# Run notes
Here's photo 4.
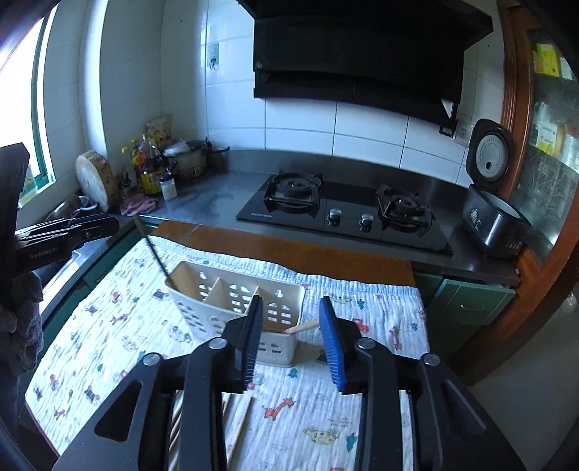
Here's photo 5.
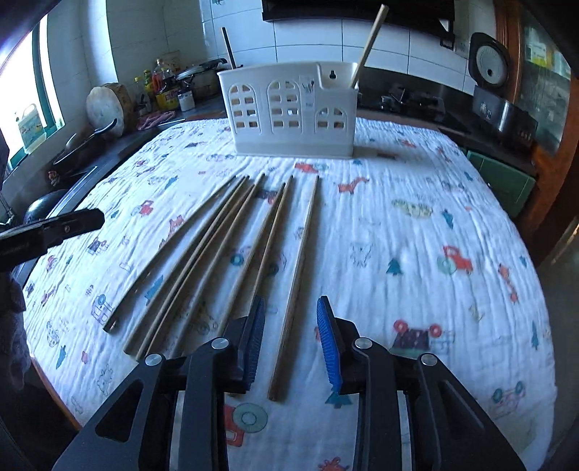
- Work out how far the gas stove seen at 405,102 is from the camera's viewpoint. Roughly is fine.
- about 63 cm
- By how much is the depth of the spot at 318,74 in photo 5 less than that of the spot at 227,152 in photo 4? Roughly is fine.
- 84 cm
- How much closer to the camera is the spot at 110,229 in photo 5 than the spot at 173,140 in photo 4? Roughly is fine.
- 82 cm
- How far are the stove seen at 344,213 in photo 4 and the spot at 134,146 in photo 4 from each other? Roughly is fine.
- about 100 cm
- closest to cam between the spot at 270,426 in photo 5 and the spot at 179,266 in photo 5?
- the spot at 270,426 in photo 5
